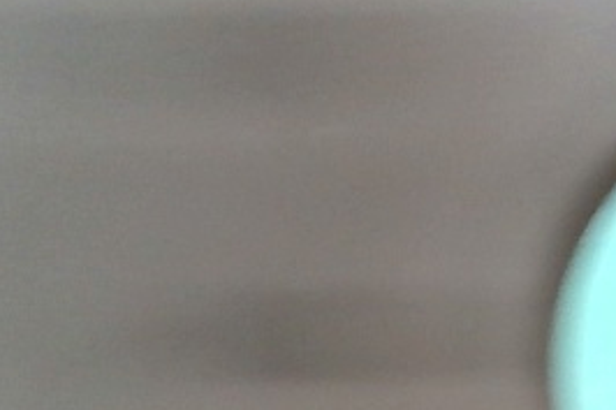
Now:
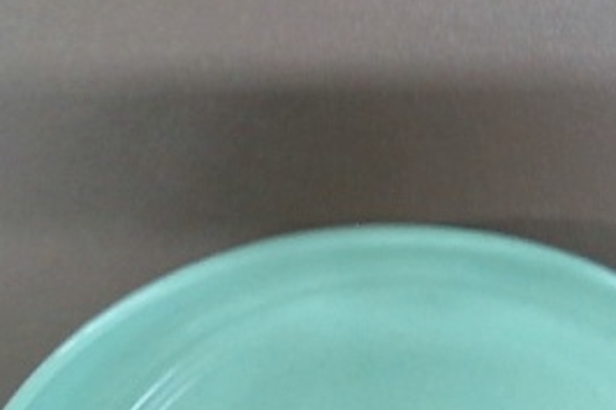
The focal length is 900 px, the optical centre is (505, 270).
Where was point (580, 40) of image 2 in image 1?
out of view
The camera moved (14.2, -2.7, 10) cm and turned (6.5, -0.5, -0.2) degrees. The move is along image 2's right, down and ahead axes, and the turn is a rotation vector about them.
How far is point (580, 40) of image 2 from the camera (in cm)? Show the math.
Match in image 1: out of view, so can't triangulate
Depth by eye ≈ 17.9 cm
